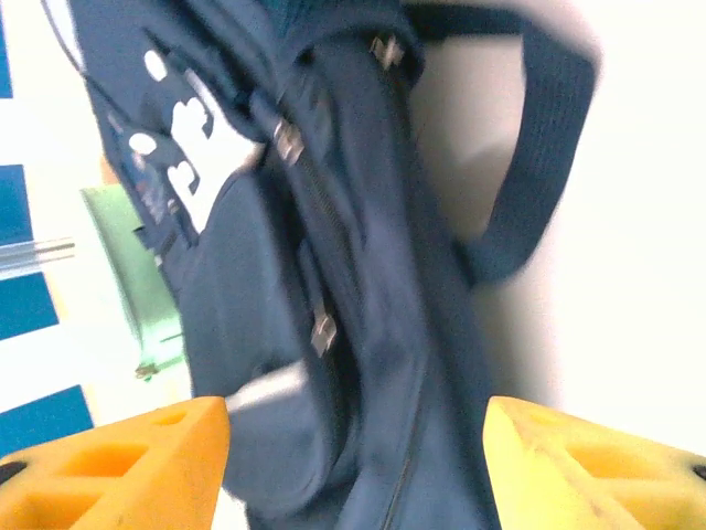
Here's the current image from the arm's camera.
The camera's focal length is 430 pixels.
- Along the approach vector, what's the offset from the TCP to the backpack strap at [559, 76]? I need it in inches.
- 4.0 in in the pointing direction.
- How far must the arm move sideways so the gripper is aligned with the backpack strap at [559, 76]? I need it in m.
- That's 0.073 m to the right.
